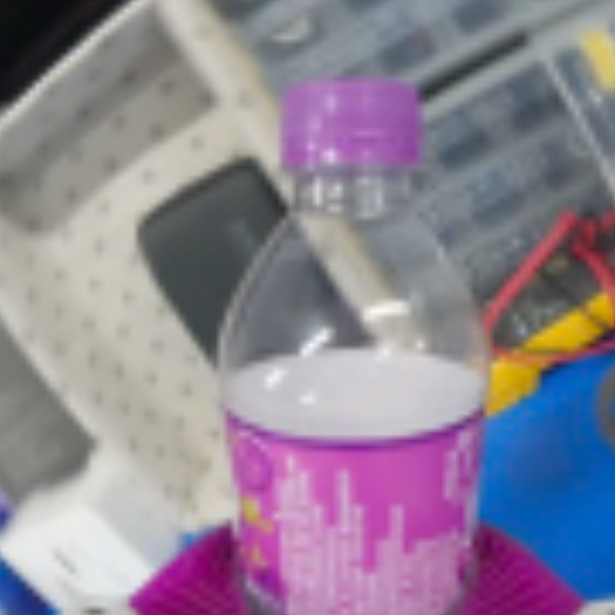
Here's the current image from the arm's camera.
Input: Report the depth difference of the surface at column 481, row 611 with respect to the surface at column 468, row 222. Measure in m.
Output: -0.332 metres.
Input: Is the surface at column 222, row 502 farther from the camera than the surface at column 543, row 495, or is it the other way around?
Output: The surface at column 222, row 502.
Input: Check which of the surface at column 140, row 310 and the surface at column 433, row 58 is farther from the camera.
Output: The surface at column 140, row 310.
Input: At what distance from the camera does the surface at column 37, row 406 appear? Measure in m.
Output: 0.502 metres.
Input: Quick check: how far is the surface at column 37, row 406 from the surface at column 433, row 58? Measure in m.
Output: 0.443 metres.
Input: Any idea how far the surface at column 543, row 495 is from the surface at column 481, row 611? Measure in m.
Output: 0.219 metres.
